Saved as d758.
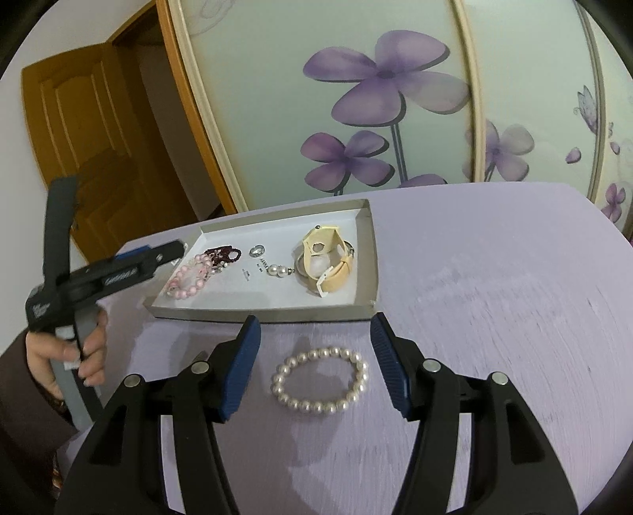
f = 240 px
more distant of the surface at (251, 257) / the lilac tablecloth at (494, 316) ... The surface at (251, 257)
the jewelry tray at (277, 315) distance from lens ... 22.0 centimetres
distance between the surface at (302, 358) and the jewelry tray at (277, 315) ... 4.8 centimetres
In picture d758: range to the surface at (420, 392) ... 6.7 centimetres
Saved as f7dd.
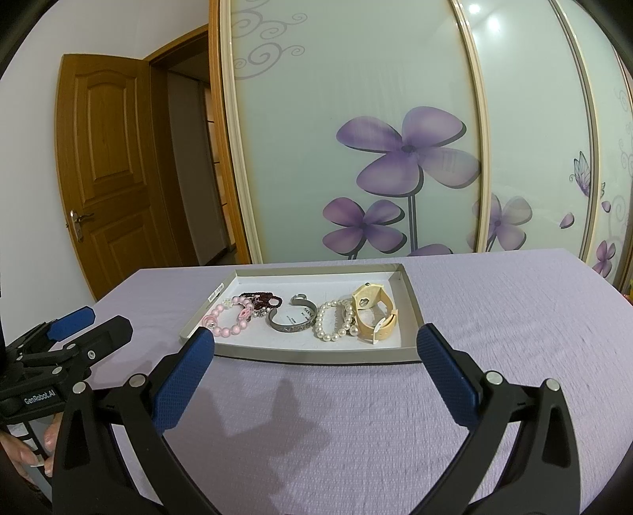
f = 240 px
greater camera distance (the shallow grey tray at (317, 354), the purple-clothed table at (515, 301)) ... The purple-clothed table
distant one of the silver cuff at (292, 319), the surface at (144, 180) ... The surface at (144, 180)
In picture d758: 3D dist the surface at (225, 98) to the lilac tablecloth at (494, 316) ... 80.6 centimetres
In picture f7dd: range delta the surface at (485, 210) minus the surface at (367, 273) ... 28.4 centimetres
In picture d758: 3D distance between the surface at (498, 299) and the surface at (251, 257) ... 30.9 centimetres
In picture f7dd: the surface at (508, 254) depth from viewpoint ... 40.5 centimetres
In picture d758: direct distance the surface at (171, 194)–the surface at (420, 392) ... 198.3 centimetres
